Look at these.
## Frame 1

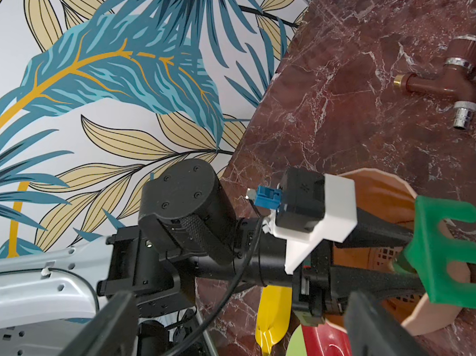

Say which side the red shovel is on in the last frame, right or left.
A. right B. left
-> A
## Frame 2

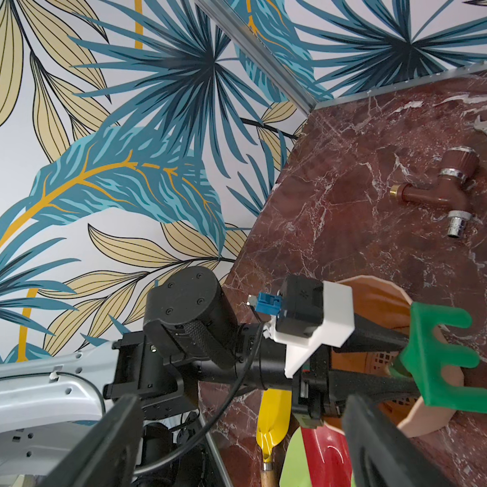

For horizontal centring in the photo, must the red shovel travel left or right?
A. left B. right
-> A
